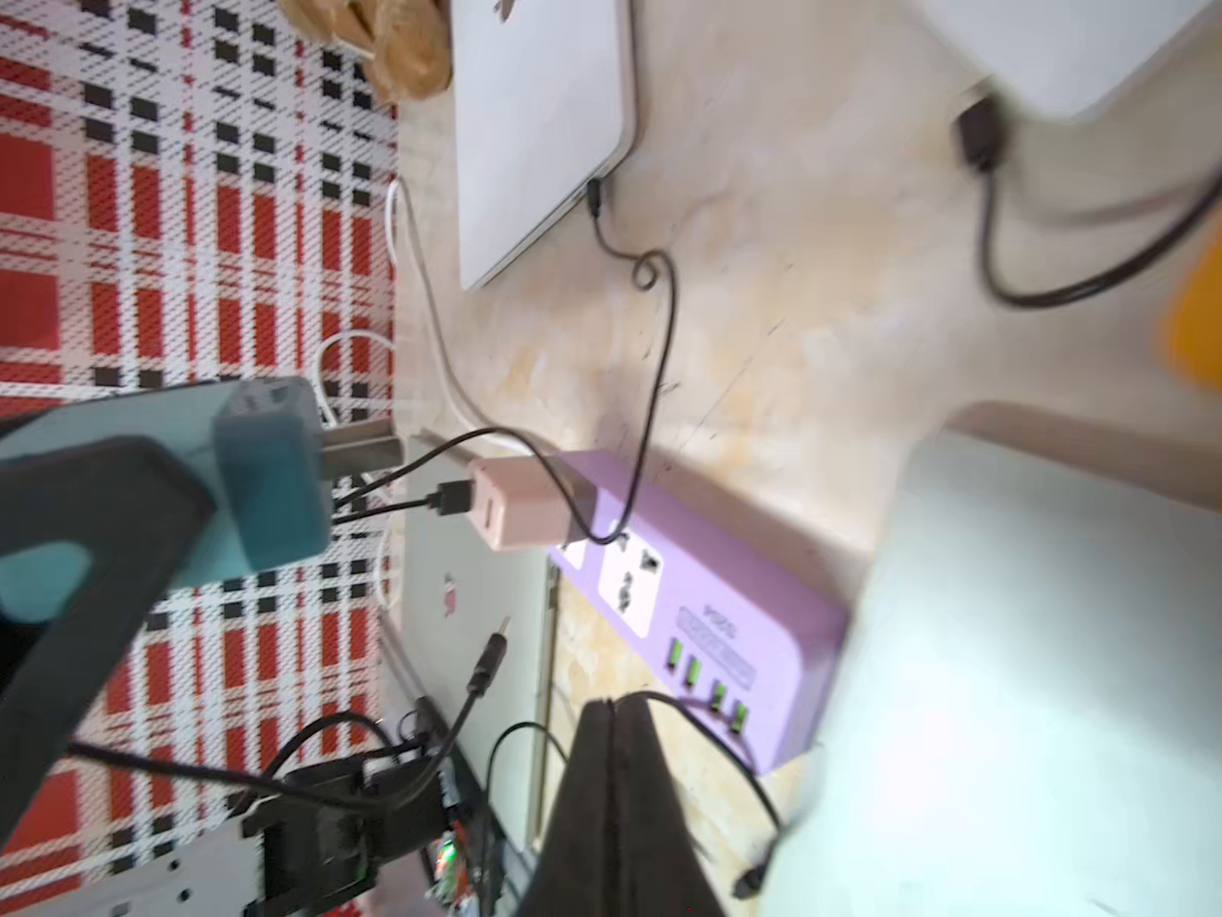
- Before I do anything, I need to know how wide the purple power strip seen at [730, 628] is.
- 2.2 inches
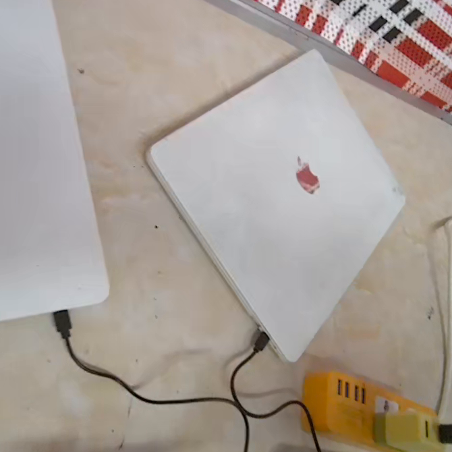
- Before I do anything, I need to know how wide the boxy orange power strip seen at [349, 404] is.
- 2.1 inches
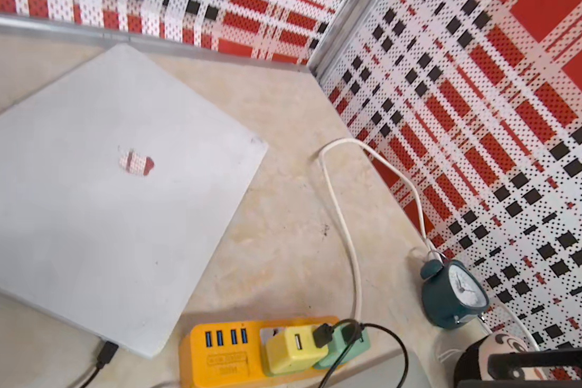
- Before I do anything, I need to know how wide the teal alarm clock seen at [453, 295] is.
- 3.4 inches
